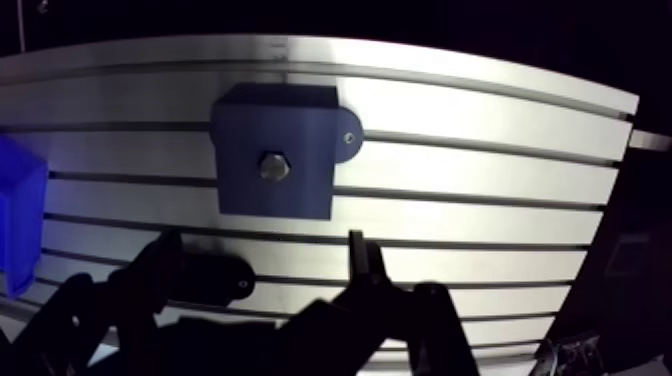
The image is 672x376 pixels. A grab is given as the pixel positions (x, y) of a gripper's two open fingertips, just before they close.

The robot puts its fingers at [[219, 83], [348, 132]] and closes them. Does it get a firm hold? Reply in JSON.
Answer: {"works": true}

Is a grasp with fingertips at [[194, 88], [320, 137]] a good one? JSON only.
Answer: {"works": false, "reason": "finger_hits_object"}

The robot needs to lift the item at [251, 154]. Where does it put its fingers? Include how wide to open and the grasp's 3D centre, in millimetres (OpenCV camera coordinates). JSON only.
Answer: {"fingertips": [[216, 89], [347, 132]], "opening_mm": 90, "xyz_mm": [-32, -57, 240]}

